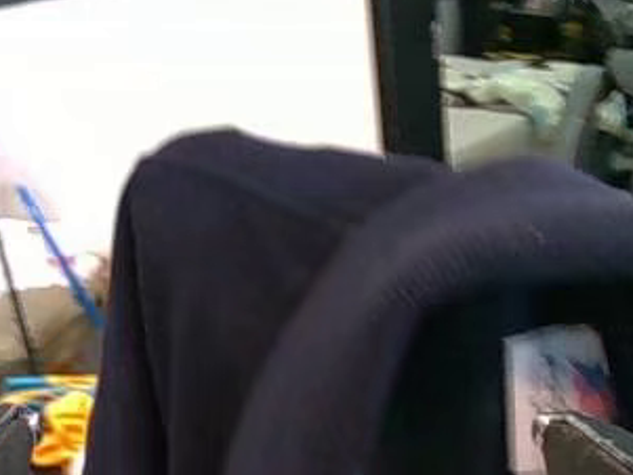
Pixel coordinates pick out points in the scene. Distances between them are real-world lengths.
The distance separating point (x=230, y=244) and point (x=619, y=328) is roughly 4.4 in.
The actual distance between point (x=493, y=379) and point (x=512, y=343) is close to 0.3 in.
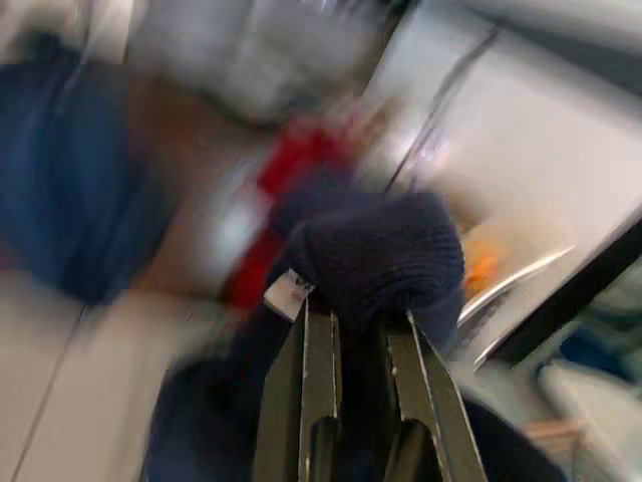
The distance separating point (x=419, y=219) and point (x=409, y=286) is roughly 0.7 in.
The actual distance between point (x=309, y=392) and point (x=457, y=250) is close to 1.8 in.
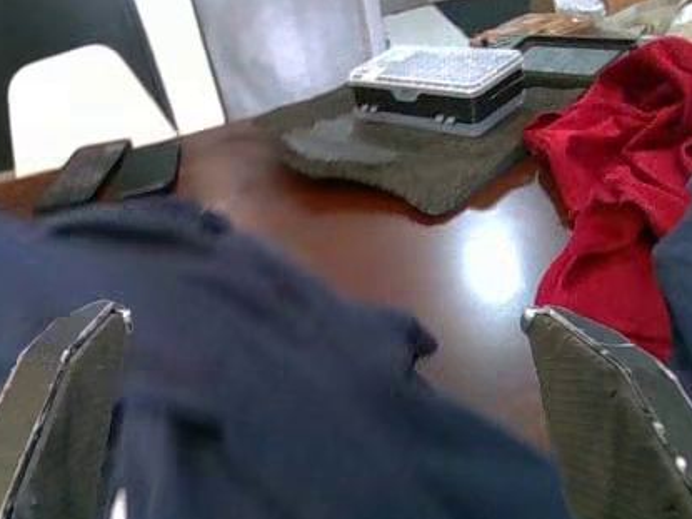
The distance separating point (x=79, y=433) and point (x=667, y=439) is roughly 2.7 in.
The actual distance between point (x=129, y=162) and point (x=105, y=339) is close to 28.3 in.
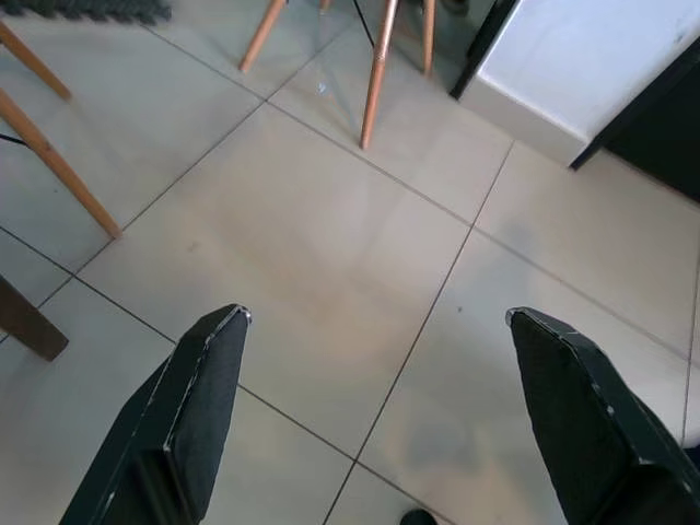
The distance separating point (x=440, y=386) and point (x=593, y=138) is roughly 31.8 in.
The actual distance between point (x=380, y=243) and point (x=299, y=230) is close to 7.1 in.
